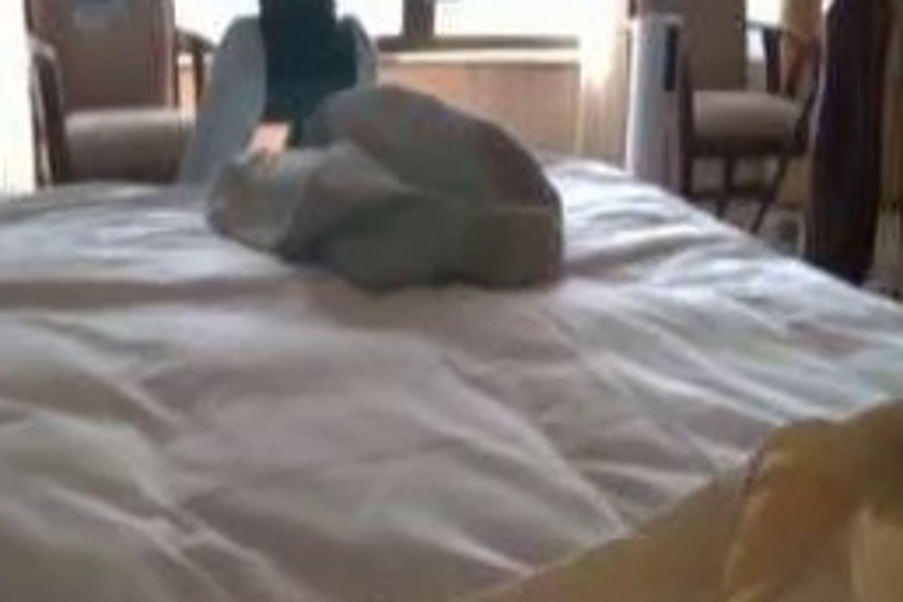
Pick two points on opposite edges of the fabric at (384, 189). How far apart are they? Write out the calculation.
Physical size ≈ 44.8 cm
Edge pixels: (215, 189), (554, 189)
Size in pixels = 554 - 215 = 339 px
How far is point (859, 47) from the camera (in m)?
1.492
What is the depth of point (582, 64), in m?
4.807
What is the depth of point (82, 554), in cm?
67.9
